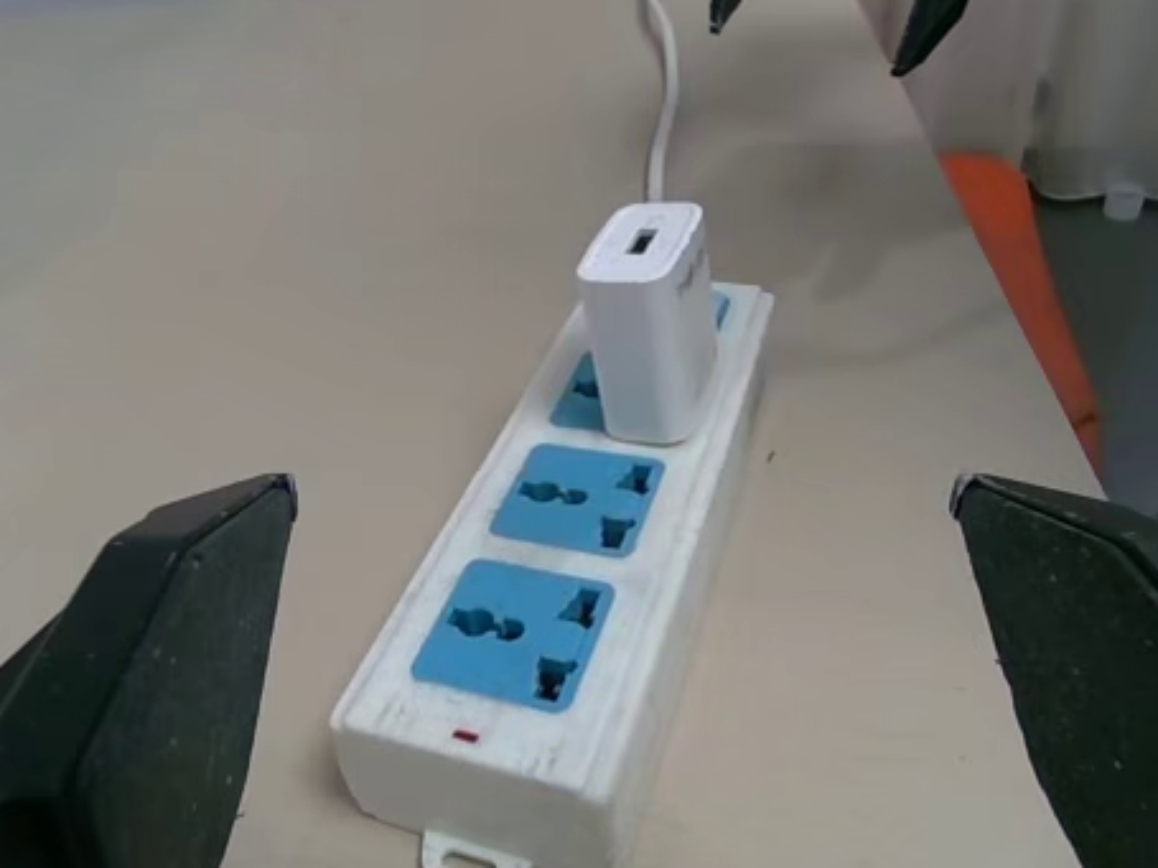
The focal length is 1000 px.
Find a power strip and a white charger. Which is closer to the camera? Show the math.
Power strip: pixel (505, 711), depth ≈ 19.6 cm
White charger: pixel (645, 266), depth ≈ 22.5 cm
Depths: 19.6 < 22.5
Closer: power strip
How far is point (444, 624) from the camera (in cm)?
21.4
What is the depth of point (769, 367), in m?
0.322
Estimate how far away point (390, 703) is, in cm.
20.2
